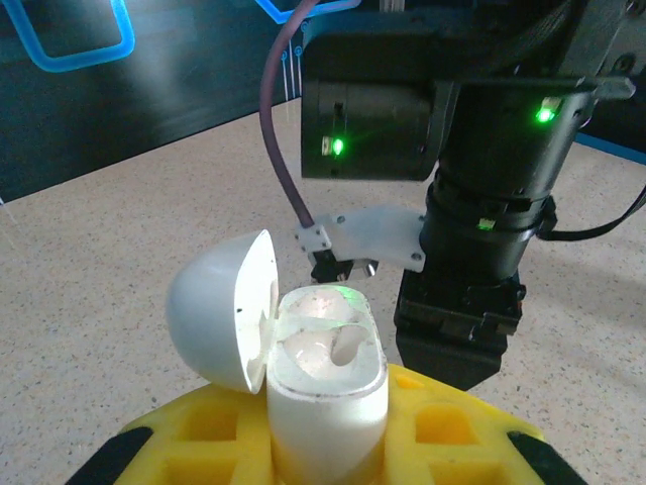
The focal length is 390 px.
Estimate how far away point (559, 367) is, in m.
0.339
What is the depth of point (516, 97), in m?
0.153
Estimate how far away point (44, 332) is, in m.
0.372
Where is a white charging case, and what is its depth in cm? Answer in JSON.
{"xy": [328, 399], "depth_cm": 5.6}
